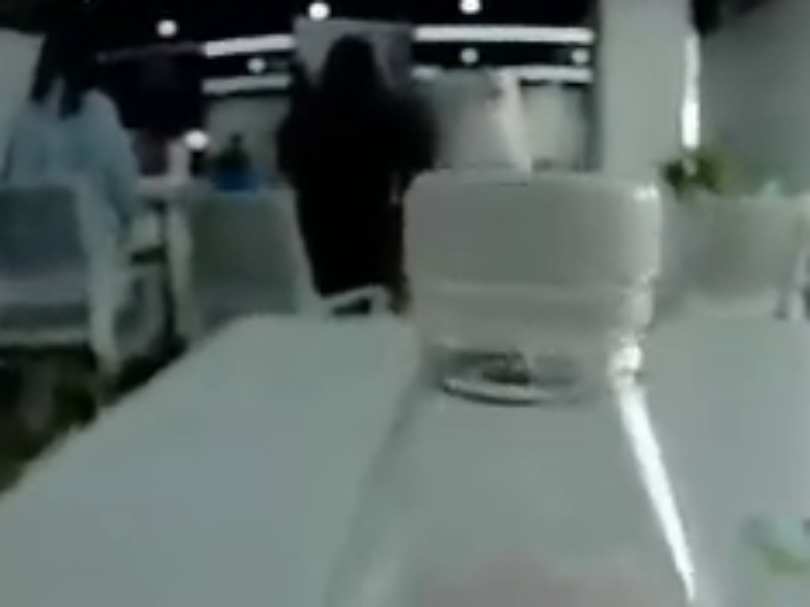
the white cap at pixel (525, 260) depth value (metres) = 0.08
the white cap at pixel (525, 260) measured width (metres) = 0.02
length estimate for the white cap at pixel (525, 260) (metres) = 0.03
